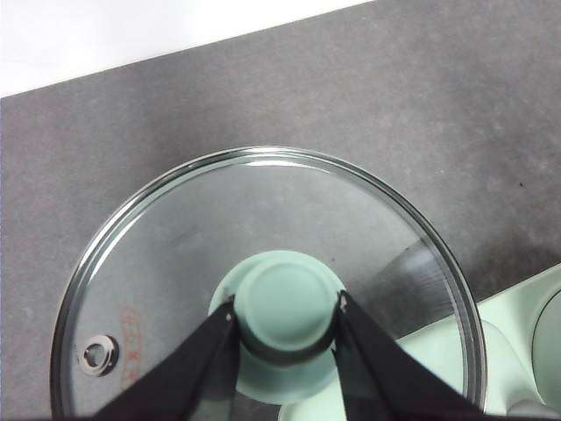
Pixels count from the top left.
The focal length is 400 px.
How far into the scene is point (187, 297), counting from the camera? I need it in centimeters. About 15.4 centimetres
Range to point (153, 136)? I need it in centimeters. About 41.3 centimetres
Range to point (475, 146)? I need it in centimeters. About 44.0 centimetres
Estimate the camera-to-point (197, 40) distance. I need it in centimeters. About 46.1 centimetres
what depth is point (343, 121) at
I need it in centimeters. About 43.9 centimetres
